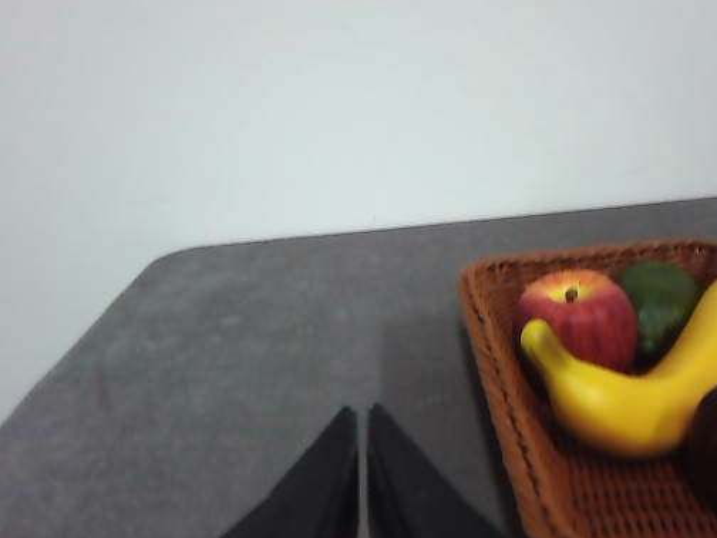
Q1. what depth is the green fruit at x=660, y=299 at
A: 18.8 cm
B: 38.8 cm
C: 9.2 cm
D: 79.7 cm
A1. B

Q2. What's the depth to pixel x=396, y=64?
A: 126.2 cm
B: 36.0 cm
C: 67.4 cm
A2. C

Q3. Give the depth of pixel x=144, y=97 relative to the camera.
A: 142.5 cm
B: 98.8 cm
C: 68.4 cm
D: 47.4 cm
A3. C

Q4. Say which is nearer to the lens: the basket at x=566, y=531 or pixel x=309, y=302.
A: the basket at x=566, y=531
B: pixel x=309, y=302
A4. A

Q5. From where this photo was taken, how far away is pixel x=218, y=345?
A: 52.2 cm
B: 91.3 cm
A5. A

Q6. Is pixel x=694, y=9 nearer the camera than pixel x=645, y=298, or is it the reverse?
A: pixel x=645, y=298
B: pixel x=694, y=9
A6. A

